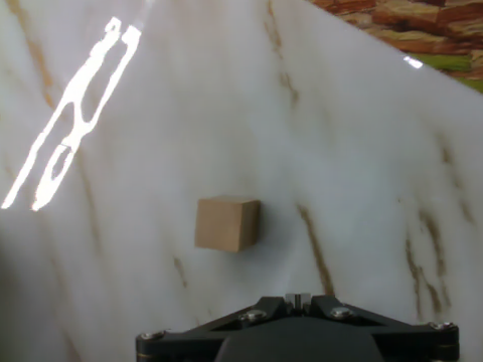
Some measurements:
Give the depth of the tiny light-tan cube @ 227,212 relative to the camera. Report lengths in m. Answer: 0.277
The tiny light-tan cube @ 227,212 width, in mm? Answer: 40
